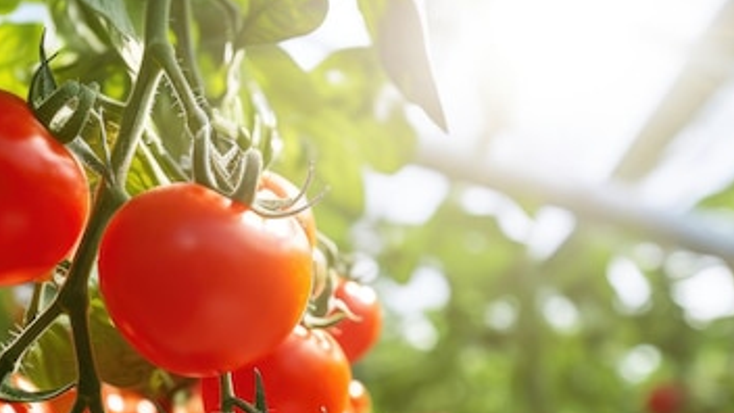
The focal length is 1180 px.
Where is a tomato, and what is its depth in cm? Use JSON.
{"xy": [203, 278], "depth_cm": 26.5}
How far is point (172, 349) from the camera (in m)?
0.27
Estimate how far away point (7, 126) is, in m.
0.28
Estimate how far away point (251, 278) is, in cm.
26.8
